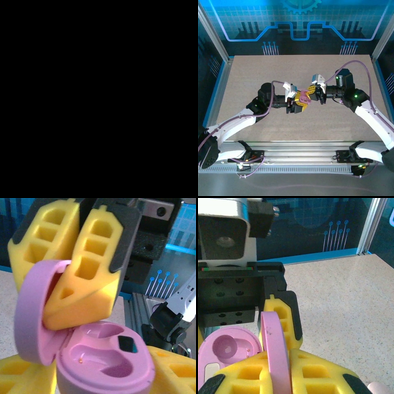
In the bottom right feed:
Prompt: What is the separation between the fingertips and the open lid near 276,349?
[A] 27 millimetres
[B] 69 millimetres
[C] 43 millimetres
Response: A

